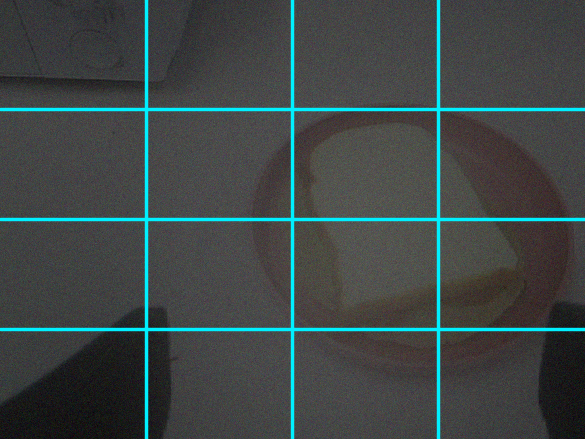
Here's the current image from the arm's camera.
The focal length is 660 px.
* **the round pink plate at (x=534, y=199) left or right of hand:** right
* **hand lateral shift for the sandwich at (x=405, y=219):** right: 3.4 centimeters
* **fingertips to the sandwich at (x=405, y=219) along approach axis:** 25.4 centimeters
